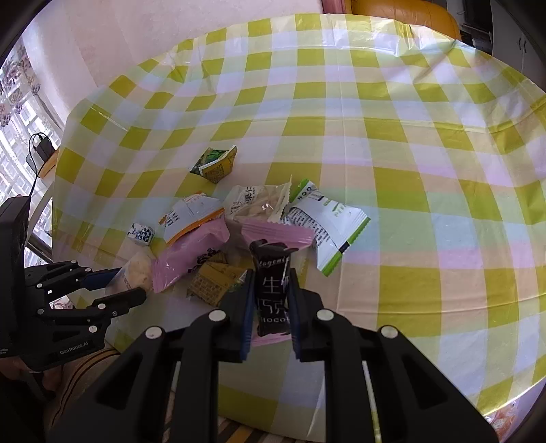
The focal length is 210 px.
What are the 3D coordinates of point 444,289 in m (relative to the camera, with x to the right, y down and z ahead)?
(0.135, 0.051, 0.119)

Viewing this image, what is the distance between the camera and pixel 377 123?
0.787 ft

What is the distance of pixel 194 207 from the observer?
0.567 feet

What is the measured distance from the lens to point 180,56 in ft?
1.245

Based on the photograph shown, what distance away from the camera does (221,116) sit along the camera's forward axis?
33.1 cm

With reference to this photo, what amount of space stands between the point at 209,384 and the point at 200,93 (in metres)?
0.496

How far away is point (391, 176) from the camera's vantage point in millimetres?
188

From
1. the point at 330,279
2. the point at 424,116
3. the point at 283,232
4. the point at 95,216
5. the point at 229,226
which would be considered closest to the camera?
the point at 283,232

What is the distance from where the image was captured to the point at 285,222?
0.159m

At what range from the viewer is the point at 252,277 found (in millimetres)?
109

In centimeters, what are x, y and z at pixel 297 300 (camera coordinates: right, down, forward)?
(1.1, 3.4, 9.0)

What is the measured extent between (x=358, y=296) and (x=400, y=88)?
35.0cm

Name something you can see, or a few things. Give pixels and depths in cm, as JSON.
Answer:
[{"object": "cookie", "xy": [138, 269], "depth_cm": 16.8}, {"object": "black chocolate packet", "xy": [271, 296], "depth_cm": 10.7}, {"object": "white-green packet", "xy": [328, 222], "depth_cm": 14.5}]

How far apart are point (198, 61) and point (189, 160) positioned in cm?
33.2

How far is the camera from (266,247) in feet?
0.344

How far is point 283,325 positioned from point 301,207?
0.084m

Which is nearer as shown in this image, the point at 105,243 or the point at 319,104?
the point at 105,243

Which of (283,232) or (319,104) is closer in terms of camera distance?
(283,232)
